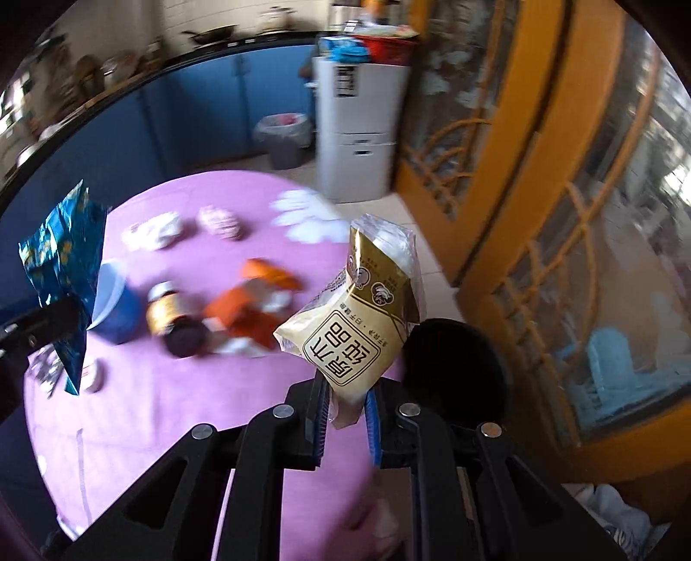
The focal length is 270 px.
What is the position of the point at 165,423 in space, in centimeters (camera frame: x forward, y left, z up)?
(16.8, 15.3, -11.2)

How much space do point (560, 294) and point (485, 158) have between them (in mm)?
435

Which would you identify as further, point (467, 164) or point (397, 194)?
point (397, 194)

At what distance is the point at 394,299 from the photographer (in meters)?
0.086

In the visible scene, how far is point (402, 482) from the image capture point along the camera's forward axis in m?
0.611

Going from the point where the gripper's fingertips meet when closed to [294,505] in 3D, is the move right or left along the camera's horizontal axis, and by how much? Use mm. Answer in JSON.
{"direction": "left", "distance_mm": 38}

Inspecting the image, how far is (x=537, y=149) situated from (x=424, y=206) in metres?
0.652

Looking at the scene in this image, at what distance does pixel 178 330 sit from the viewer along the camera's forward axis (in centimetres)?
17.6

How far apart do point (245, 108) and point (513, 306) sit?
165.7cm

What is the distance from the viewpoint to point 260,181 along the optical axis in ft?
1.134

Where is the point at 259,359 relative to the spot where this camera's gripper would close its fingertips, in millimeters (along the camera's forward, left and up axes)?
(79, 73, -19)

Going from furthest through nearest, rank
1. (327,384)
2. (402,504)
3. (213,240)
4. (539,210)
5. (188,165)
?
(188,165) > (402,504) > (539,210) > (213,240) > (327,384)

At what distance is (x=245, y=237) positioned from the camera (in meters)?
0.282

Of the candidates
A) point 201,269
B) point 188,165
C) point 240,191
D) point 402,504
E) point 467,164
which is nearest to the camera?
point 201,269

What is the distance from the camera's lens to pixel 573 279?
43.9cm

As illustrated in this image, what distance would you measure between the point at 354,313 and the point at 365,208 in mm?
1234

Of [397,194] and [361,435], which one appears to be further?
[397,194]

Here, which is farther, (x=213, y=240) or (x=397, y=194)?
(x=397, y=194)

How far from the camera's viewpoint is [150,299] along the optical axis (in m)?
0.233

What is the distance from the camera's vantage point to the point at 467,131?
0.669 metres

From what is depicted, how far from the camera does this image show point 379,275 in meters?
0.085

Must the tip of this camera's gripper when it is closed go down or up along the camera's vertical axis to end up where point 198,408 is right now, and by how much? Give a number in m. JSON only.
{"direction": "down", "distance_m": 0.059}

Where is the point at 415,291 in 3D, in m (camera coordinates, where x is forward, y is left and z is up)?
(0.090, -0.024, 0.001)

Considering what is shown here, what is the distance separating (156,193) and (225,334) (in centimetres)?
33.1

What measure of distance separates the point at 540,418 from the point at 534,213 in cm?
55.6

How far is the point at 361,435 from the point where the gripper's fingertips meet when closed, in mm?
87

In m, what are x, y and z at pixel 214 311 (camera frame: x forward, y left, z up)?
(0.195, 0.105, -0.015)
